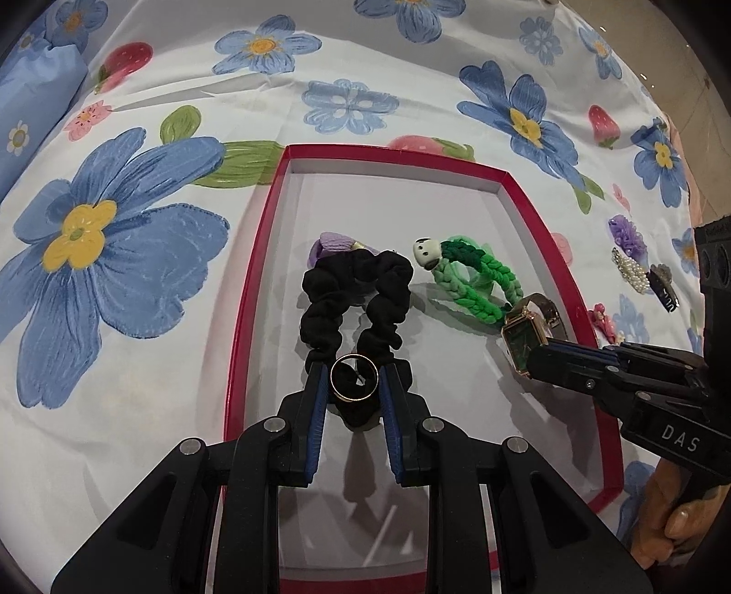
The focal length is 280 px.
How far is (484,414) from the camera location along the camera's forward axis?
5.27 inches

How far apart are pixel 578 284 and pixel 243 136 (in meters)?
0.34

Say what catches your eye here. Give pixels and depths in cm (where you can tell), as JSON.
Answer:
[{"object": "pearl clip", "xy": [633, 269]}, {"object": "black scrunchie", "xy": [347, 301], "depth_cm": 14.4}, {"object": "red-rimmed tray", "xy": [256, 283], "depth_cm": 14.6}, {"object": "flower-printed sheet", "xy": [137, 411], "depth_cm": 10.4}, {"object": "thin gold ring", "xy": [354, 377]}]

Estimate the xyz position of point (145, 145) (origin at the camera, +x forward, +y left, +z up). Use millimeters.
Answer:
(193, 208, 156)

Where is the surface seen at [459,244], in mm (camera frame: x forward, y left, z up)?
(151, -61, 32)

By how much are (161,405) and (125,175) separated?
20.9 cm

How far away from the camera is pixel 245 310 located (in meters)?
0.13

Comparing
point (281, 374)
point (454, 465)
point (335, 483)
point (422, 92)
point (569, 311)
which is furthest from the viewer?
point (422, 92)

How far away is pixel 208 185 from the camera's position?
7.24 inches

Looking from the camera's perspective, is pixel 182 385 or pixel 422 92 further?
pixel 422 92

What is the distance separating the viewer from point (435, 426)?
77mm

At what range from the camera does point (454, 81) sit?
31.8 centimetres

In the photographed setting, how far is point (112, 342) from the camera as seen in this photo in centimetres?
11.8

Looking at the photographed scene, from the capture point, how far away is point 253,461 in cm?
6.1

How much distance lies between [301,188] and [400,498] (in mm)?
216

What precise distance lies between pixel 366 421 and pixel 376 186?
178mm

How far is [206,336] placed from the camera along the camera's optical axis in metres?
0.14

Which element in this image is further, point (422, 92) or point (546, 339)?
point (422, 92)
